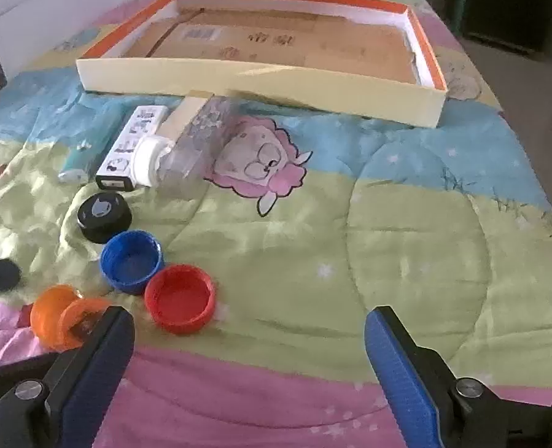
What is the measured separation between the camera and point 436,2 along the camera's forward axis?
1.96 m

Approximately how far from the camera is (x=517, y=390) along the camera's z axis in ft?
0.45

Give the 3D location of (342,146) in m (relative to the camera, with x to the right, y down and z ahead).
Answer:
(0.044, -0.050, 0.241)

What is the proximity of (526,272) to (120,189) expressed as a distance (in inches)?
9.53

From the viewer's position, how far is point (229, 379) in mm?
144

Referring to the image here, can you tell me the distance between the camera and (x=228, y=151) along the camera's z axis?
237mm

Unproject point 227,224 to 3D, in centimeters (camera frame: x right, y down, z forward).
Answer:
(-2.5, 0.0, 19.7)

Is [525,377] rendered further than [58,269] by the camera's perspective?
No

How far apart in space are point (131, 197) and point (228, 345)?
107 mm

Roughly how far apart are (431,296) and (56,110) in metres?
0.31

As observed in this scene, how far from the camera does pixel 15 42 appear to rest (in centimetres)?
31.4

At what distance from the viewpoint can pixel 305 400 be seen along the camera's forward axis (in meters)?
0.14

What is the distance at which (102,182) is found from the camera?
210 millimetres

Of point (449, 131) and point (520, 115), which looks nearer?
point (449, 131)

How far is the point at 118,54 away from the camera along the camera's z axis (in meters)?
0.33

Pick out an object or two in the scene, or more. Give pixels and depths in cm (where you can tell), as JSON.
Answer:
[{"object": "shallow orange-rimmed cardboard tray", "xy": [259, 85], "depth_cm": 26.2}, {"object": "clear bottle", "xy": [192, 153]}, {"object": "black cap", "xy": [102, 216], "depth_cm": 18.3}, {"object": "blue cap", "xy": [131, 260], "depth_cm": 17.8}, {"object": "red cap", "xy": [179, 296], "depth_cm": 16.6}]

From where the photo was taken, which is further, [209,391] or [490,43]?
[490,43]

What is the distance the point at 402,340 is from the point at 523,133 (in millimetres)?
1477
